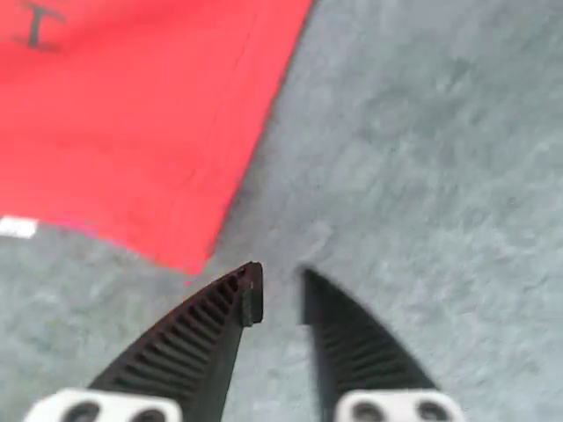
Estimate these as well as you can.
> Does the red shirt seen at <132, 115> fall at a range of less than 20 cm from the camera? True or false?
True
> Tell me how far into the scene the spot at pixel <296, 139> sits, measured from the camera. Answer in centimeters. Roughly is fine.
Seen from the camera, the spot at pixel <296, 139> lies at a depth of 17 cm.
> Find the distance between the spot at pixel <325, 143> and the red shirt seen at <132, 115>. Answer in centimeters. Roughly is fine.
In the real scene, the spot at pixel <325, 143> and the red shirt seen at <132, 115> are separated by 8 cm, point to point.
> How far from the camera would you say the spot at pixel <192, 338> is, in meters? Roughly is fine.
The camera is separated from the spot at pixel <192, 338> by 0.09 m.
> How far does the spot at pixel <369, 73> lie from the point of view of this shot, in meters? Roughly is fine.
The distance from the camera to the spot at pixel <369, 73> is 0.16 m.
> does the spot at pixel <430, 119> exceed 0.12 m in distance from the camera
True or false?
True
